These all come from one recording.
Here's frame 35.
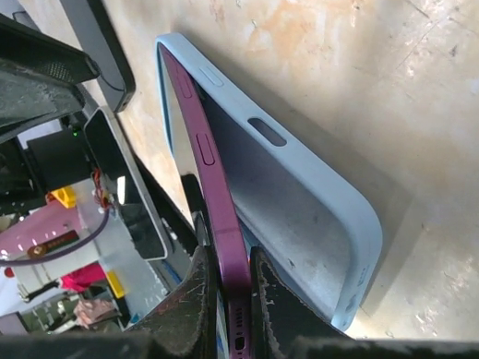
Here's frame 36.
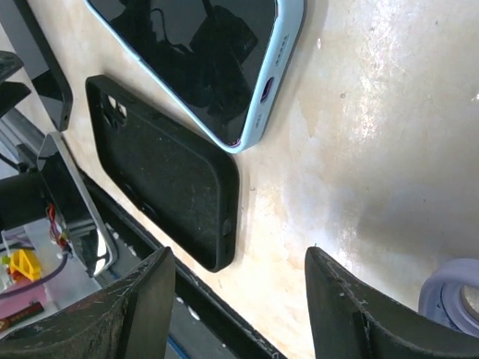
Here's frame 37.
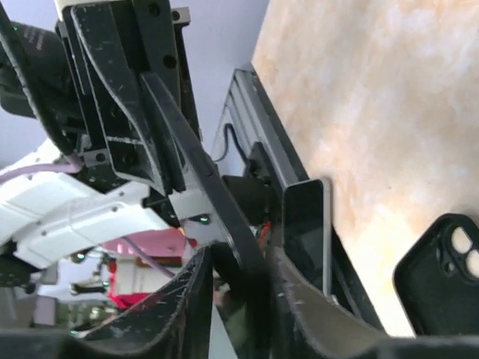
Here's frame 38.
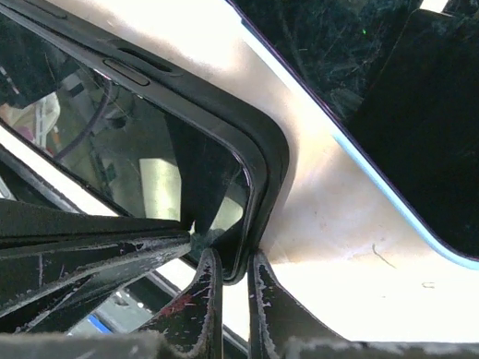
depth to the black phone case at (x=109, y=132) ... 0.137 m
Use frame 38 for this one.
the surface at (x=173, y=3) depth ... 0.116 m
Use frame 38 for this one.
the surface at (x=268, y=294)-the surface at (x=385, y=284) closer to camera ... The surface at (x=268, y=294)
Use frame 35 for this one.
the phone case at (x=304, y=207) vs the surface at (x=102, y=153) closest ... The phone case at (x=304, y=207)
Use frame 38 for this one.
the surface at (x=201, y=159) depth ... 0.115 m
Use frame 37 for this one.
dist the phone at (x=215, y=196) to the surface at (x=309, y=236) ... 0.266 m
